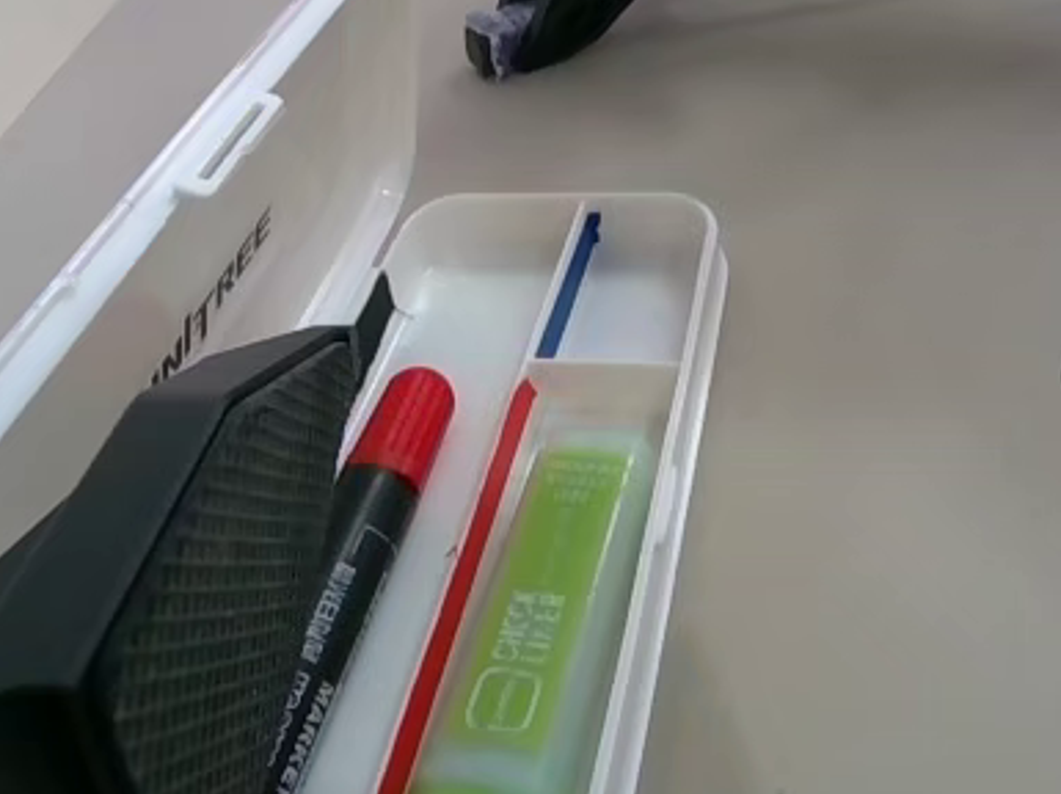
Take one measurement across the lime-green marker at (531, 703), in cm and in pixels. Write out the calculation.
Actual span ≈ 2.7 cm
Edges: (453, 675), (598, 727)
Span in the image = √((598 − 453)² + (727 − 675)²) = 154 px
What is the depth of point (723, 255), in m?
0.274
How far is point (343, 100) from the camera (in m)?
0.229
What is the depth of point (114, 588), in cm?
6.0
